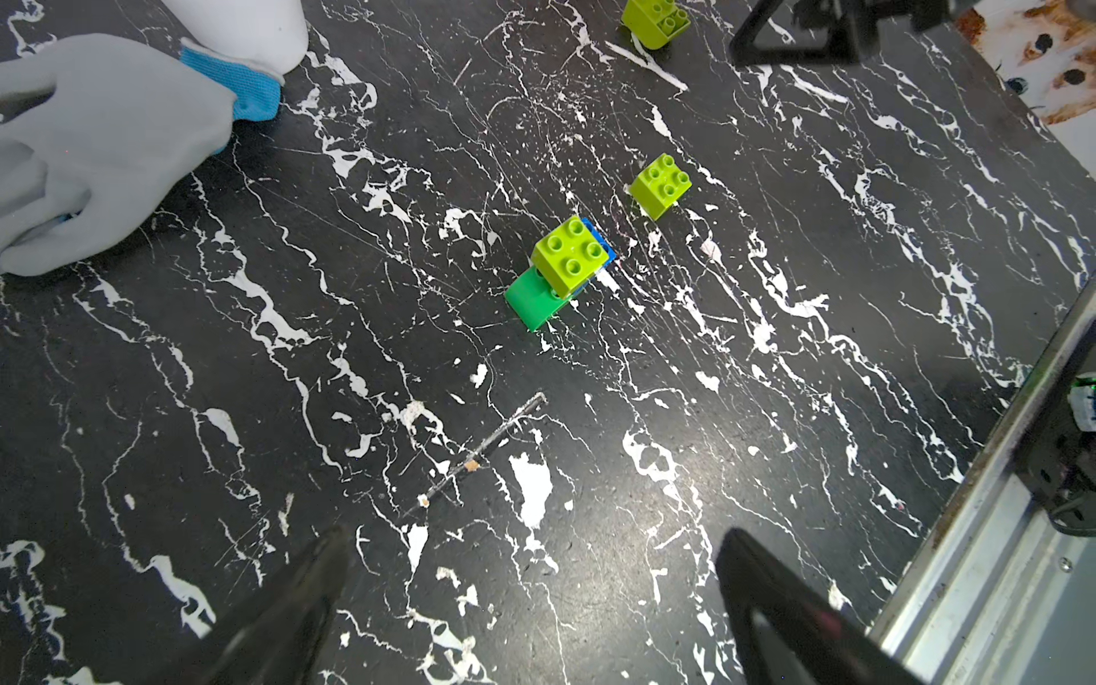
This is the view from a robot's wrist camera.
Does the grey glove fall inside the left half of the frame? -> yes
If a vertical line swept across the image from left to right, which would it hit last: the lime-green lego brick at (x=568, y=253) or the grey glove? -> the lime-green lego brick
